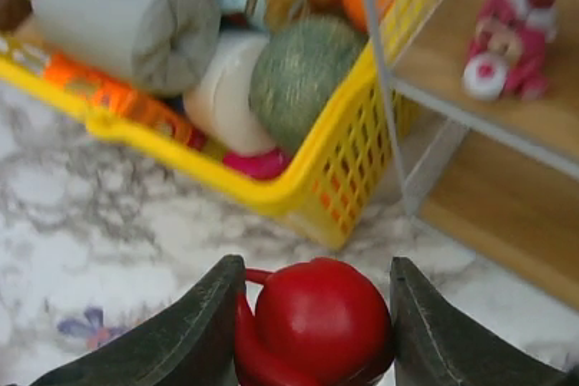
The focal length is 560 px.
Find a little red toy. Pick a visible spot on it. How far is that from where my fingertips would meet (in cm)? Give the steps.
Where the fingertips would meet: at (319, 269), depth ~ 14.9 cm
Little red toy: at (515, 27), depth ~ 25.9 cm
Forward = object depth - fingertip depth = 25.9 - 14.9 = 11.0 cm
Right of the fingertips ~ 8.6 cm
Down from the fingertips ~ -9.7 cm
Straight-line distance = sqrt(forward**2 + right**2 + down**2) = sqrt(11.0**2 + 8.6**2 + (-9.7)**2) = 17.0 cm
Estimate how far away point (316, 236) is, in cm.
48.1
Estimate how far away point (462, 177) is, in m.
0.542
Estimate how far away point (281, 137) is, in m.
0.460
